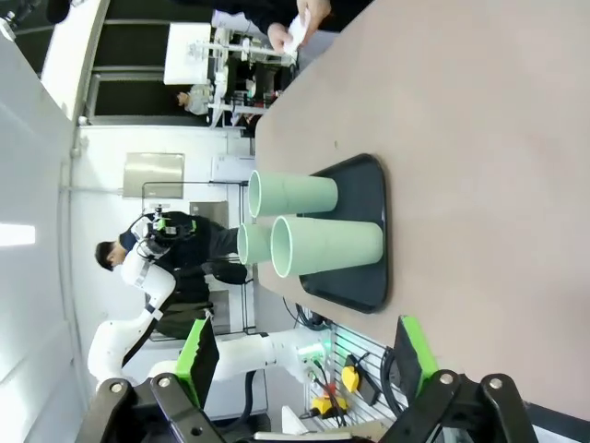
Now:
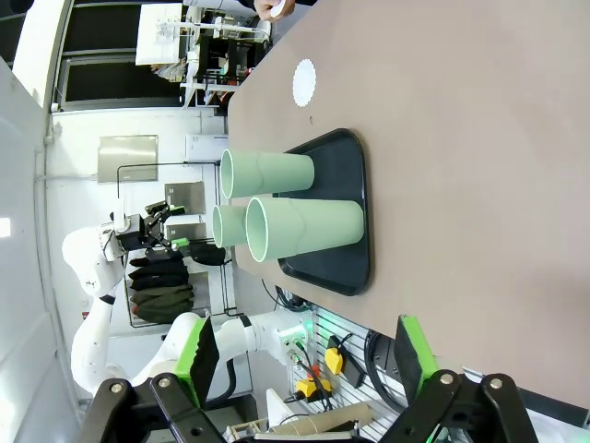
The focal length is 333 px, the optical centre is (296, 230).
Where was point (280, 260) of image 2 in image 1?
[302, 278]
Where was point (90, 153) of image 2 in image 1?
[116, 168]
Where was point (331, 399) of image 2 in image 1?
[345, 416]
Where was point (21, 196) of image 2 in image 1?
[46, 205]
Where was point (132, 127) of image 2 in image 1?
[159, 145]
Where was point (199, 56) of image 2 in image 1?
[227, 78]
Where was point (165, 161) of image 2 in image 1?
[191, 179]
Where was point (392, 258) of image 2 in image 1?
[408, 277]
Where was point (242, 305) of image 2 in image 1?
[262, 324]
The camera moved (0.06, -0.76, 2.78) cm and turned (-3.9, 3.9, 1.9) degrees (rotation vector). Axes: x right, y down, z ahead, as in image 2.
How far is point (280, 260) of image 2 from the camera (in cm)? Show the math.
Same point in image 1: (302, 278)
Lens distortion: small
Corrected for the turn = (302, 278) rotated by (3.9, -3.9, -1.9) degrees = (281, 255)
Parallax in y = 255 - 260 = -5 px, too small to triangulate
Depth ~ 76.0 cm
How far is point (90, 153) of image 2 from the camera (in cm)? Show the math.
Same point in image 1: (116, 168)
Lens distortion: too large to triangulate
Depth ~ 350.5 cm
